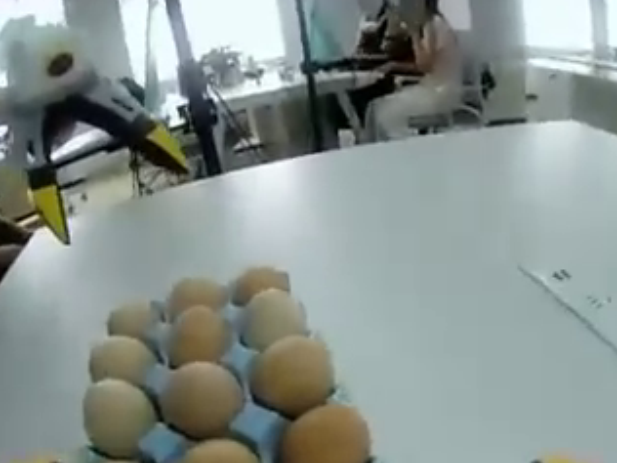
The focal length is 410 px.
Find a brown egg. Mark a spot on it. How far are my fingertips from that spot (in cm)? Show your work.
Where the fingertips would meet: pixel (330, 444), depth ≈ 12.8 cm
Brown egg: pixel (293, 372), depth ≈ 18.9 cm
Ahead = object depth − fingertip depth = 18.9 − 12.8 = 6.1 cm
Right of the fingertips ≈ -1.2 cm
Down from the fingertips ≈ -1.0 cm
Total distance = √(ahead² + right² + down²) = √(6.1² + (-1.2)² + (-1.0)²) = 6.3 cm
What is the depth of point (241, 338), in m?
0.241
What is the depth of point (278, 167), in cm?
66.2
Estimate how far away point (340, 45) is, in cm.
161.4
